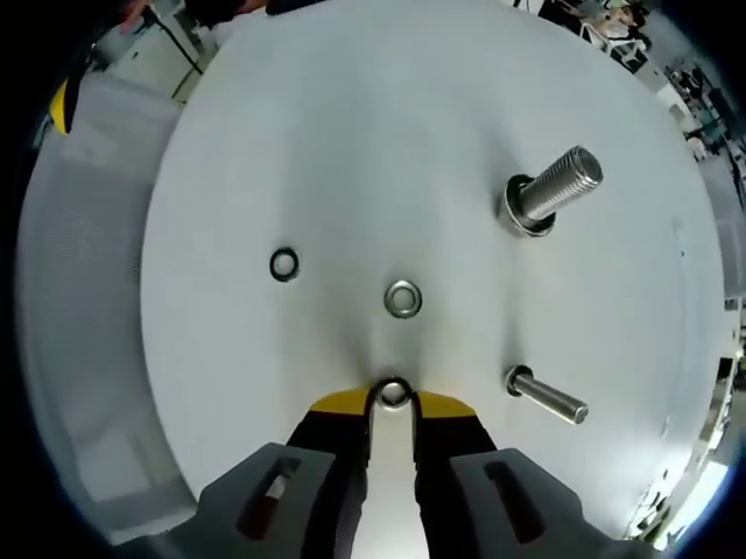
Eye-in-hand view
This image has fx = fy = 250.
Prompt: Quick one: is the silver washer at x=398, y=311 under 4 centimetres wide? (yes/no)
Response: yes

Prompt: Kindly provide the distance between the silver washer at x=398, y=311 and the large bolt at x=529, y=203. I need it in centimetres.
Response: ~9.0 centimetres

